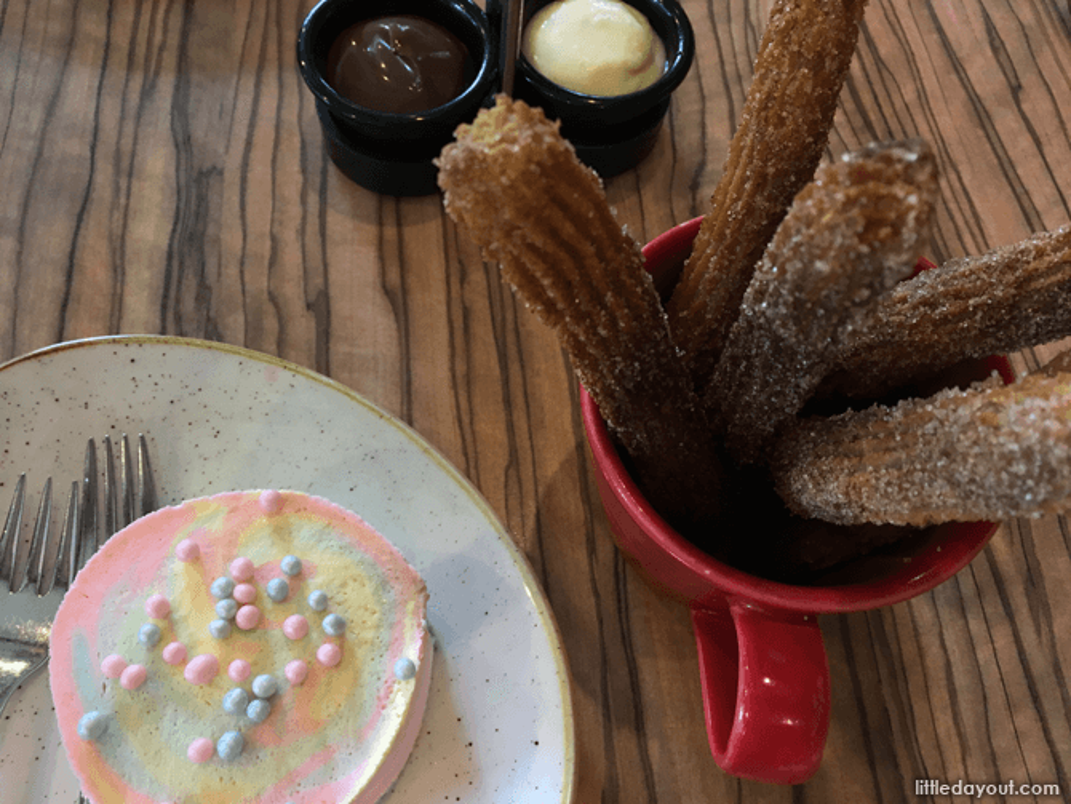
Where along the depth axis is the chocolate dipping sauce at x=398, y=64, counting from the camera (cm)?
33.3 cm.
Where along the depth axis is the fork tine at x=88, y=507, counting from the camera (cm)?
29.2 cm.
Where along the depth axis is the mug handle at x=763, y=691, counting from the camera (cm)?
22.8 cm.
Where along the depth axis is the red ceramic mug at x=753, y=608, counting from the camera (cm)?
23.9 cm.
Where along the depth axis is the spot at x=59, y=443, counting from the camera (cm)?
29.5 cm.
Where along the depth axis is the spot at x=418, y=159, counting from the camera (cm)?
34.0 cm.
